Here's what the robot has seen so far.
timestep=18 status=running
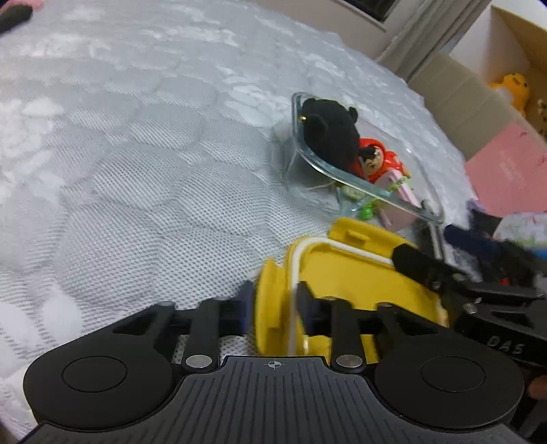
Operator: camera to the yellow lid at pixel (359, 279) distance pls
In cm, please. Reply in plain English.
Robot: It's 20.7 centimetres away.
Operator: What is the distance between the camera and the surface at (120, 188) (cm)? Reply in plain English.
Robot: About 16.1 centimetres.
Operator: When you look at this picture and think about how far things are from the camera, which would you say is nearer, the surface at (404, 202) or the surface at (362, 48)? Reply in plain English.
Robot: I'd say the surface at (404, 202).
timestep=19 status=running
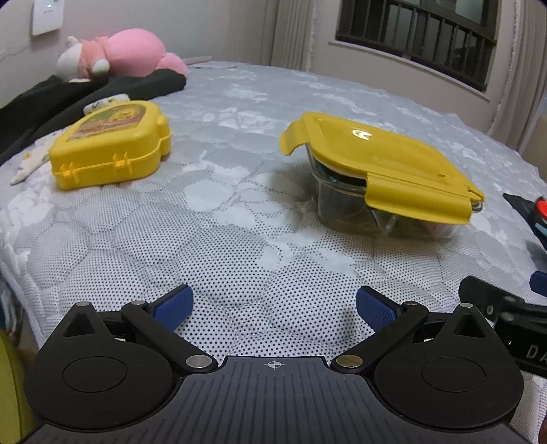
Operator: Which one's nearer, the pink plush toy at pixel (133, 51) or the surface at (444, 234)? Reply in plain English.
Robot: The surface at (444, 234) is closer to the camera.
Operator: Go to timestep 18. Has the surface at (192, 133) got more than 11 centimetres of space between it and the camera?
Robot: yep
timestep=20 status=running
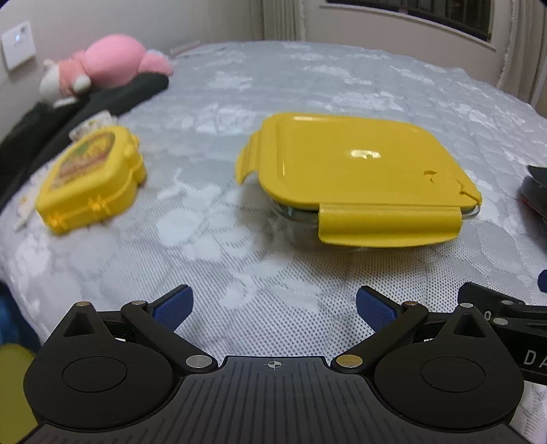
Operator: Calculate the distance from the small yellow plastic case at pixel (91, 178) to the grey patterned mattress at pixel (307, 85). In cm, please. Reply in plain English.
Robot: I get 47.9 centimetres.
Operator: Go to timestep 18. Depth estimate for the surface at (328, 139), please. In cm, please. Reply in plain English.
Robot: 21.4 centimetres from the camera.
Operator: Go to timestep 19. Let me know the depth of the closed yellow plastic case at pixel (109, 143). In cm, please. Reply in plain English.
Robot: I'd say 21.8 centimetres.
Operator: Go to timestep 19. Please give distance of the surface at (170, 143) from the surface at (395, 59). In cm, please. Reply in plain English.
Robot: roughly 211.5 centimetres
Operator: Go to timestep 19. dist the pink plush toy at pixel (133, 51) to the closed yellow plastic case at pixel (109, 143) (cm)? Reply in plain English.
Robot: Around 65.6 centimetres, point to point.
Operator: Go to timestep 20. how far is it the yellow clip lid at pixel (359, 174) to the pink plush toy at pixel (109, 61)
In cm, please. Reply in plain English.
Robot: I'd say 83.1 centimetres.
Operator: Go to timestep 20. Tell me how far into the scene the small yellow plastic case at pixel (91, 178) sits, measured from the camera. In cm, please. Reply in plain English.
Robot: 22.8 centimetres.
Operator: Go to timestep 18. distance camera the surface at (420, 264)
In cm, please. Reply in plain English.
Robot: The camera is 13.3 centimetres from the surface at (420, 264).
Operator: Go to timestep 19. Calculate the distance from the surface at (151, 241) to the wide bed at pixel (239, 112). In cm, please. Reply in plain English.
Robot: roughly 36.2 centimetres
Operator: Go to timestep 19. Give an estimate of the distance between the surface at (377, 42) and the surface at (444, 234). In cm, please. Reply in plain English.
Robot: Looks like 213.9 centimetres.
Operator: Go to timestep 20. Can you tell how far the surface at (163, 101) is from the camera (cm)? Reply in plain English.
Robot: 51.8 centimetres from the camera.
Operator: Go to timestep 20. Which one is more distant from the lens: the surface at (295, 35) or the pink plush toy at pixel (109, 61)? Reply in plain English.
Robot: The surface at (295, 35) is deeper.
